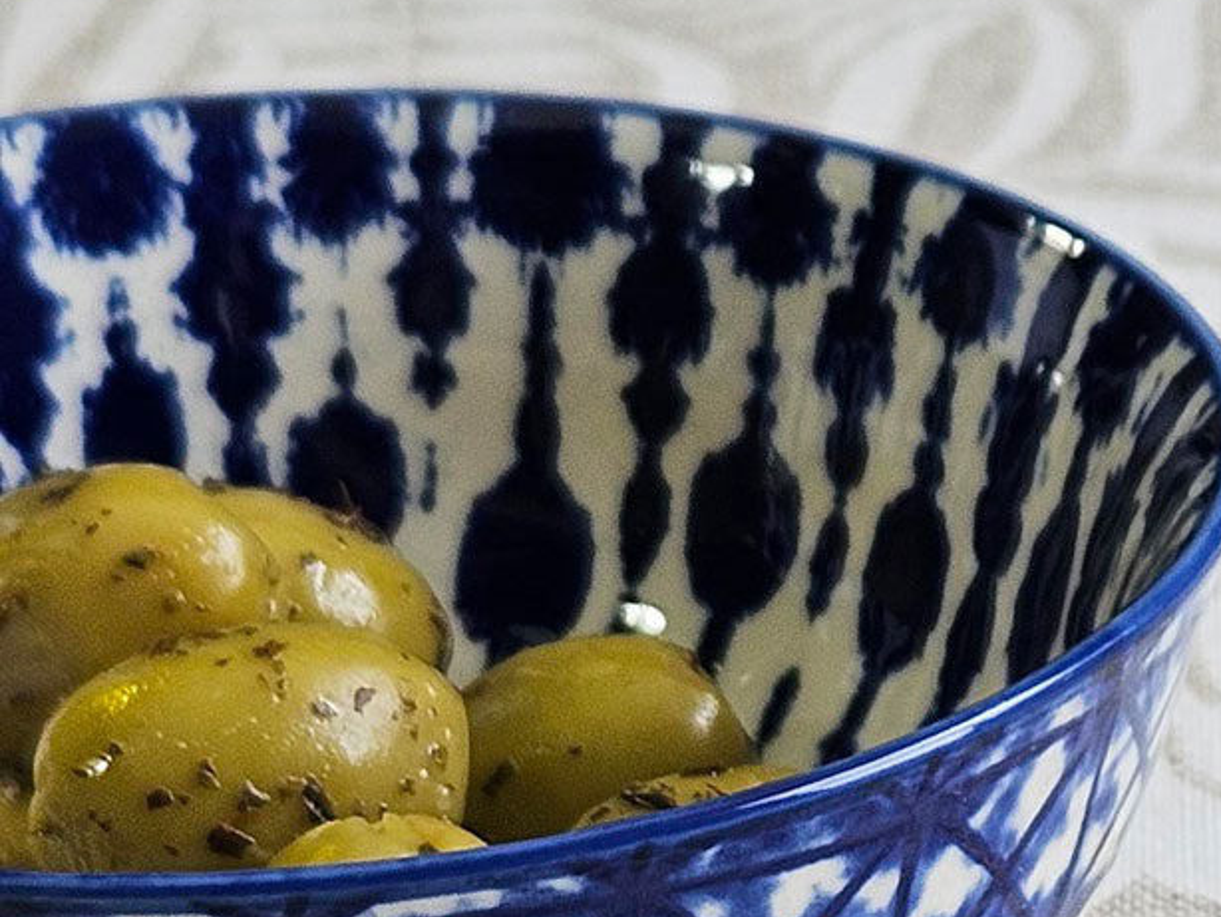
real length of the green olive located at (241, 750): 27mm
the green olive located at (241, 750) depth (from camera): 248mm
